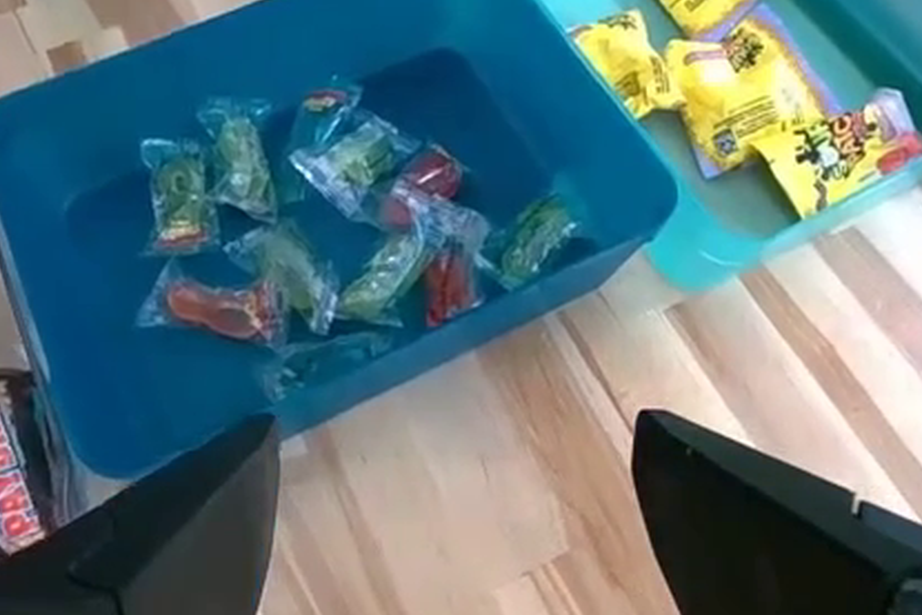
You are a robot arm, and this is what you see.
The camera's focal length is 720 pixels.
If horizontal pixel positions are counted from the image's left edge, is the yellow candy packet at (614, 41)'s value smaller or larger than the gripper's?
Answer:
larger
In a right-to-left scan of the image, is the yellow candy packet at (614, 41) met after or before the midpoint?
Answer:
before
